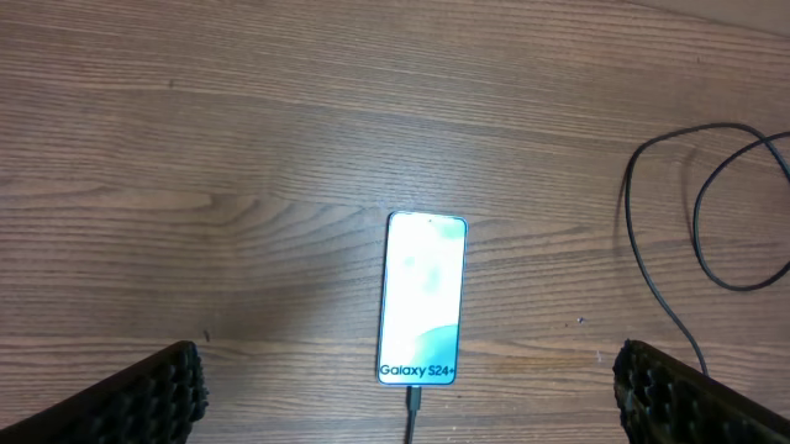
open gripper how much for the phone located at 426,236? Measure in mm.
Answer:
73 millimetres
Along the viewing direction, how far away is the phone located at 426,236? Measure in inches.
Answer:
14.7 inches
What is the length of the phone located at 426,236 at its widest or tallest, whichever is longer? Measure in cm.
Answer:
15.7 centimetres
